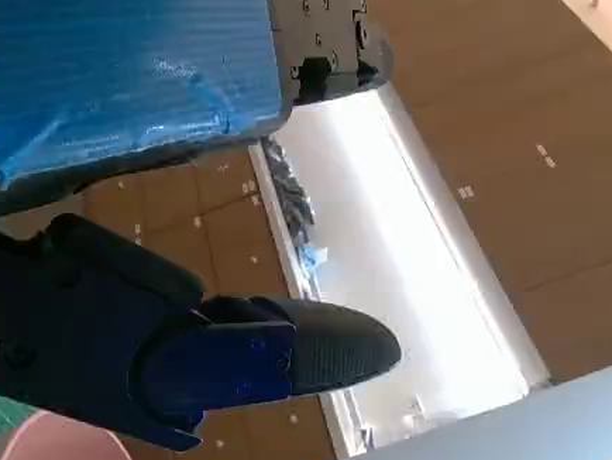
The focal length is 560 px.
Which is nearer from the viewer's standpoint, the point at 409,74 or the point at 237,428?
the point at 237,428

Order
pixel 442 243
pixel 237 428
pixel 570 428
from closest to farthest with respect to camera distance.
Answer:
1. pixel 570 428
2. pixel 237 428
3. pixel 442 243

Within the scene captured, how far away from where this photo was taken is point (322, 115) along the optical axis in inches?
110.45

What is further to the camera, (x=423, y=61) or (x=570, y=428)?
(x=423, y=61)

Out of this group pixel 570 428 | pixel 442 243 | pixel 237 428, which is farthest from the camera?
pixel 442 243

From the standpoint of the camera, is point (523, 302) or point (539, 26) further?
point (539, 26)

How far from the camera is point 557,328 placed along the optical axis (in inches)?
68.68

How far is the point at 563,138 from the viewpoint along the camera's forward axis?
7.051 ft

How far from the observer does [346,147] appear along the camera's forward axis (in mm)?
2637

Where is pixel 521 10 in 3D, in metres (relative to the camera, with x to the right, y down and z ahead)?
(1.008, -1.027, 2.631)

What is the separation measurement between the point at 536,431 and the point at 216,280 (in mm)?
1384

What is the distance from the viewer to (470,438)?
0.896m

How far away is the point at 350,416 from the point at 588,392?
1002mm

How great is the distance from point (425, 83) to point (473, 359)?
126.5cm

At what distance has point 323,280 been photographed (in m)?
2.235

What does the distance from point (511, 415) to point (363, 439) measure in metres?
1.017

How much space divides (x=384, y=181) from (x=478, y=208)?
500mm

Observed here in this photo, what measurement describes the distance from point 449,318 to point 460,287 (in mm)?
131

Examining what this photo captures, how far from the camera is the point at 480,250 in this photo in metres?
2.002

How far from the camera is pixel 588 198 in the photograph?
1.975 metres

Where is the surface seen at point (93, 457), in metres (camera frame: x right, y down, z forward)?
(-0.151, 0.162, 0.384)

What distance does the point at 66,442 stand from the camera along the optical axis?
37.0 centimetres

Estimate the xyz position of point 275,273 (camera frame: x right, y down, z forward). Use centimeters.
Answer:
(-11.2, 16.0, 204.2)
